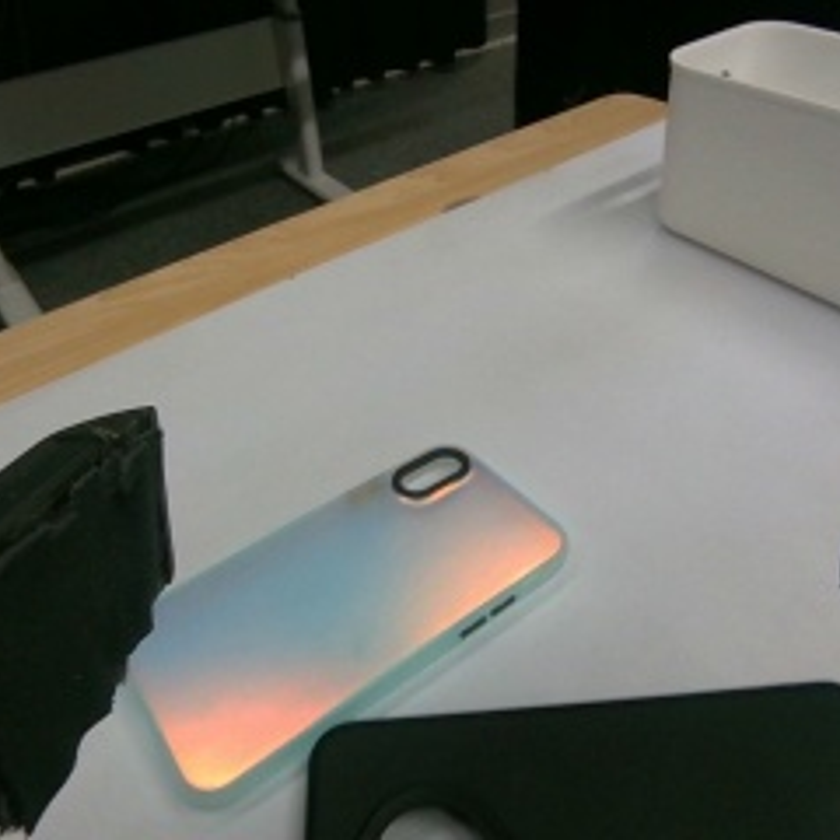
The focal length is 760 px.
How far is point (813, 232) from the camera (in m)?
0.363
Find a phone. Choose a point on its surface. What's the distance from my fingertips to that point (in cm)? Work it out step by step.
Where the fingertips would meet: pixel (502, 471), depth ≈ 11.4 cm
Phone: pixel (295, 631), depth ≈ 25.2 cm
Ahead = object depth − fingertip depth = 25.2 − 11.4 = 13.8 cm
Right of the fingertips ≈ -5.7 cm
Down from the fingertips ≈ 6.3 cm
Distance = √(ahead² + right² + down²) = √(13.8² + (-5.7)² + 6.3²) = 16.2 cm
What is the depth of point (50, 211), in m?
1.877
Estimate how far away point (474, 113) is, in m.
2.262
